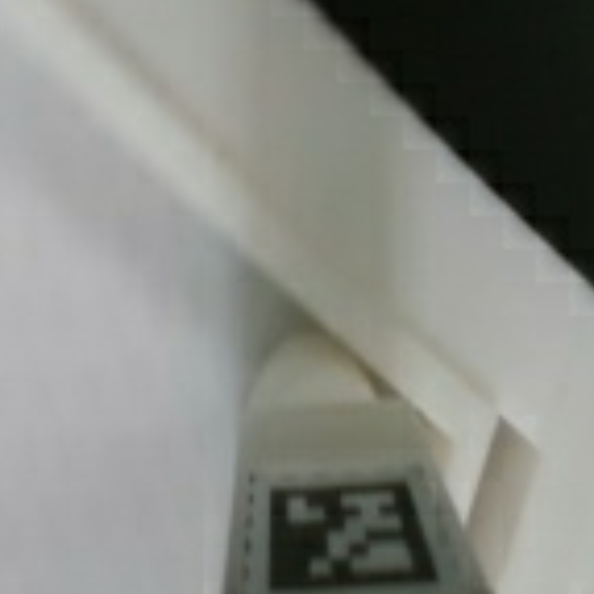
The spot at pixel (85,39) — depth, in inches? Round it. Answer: 5 inches
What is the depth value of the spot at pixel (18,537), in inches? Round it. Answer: 6 inches
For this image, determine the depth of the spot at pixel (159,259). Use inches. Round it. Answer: 6 inches
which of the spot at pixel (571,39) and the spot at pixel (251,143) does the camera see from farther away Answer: the spot at pixel (571,39)
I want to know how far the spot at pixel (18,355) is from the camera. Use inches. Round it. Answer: 6 inches
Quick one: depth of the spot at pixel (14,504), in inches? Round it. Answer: 6 inches
